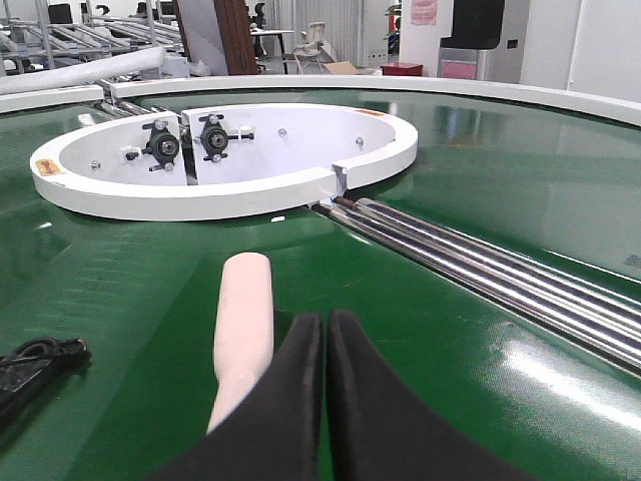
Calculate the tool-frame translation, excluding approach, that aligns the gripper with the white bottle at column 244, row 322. 4.8 cm left, then 10.3 cm down
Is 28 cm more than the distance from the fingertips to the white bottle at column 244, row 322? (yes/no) yes
